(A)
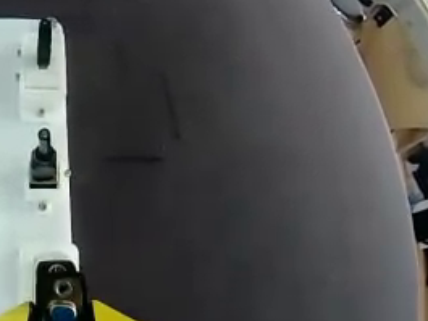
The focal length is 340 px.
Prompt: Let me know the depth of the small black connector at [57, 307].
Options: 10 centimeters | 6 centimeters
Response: 10 centimeters

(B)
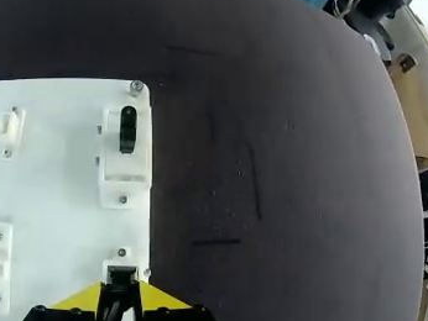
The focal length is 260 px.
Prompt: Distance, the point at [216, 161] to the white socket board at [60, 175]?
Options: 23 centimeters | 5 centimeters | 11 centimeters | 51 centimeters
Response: 11 centimeters

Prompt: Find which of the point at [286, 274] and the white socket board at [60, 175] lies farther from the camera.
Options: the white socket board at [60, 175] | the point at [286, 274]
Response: the point at [286, 274]

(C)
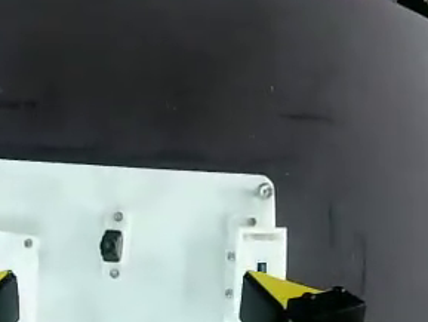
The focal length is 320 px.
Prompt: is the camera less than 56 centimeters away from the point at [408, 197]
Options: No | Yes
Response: Yes

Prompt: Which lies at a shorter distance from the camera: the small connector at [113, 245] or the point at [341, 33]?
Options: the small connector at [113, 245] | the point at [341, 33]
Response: the small connector at [113, 245]

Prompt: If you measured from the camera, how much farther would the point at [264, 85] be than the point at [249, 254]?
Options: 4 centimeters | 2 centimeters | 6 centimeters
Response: 6 centimeters

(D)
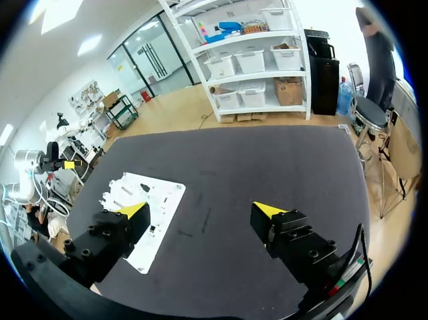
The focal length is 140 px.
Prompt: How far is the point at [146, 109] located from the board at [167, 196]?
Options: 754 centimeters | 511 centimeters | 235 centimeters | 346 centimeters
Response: 346 centimeters

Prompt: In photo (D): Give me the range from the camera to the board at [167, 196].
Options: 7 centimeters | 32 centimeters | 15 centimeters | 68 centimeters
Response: 32 centimeters

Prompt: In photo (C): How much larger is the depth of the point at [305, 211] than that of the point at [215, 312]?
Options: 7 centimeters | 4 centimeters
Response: 4 centimeters

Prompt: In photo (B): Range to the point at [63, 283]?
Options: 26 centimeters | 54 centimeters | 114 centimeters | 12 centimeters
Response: 12 centimeters

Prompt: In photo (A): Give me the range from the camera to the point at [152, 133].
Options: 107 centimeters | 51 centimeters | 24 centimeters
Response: 24 centimeters

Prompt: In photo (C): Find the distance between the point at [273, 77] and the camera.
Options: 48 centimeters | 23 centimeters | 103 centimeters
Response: 23 centimeters

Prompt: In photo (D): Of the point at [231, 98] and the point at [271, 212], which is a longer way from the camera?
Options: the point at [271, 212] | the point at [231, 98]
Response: the point at [231, 98]

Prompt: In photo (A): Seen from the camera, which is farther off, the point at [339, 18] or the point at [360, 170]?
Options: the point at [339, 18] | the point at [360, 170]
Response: the point at [339, 18]

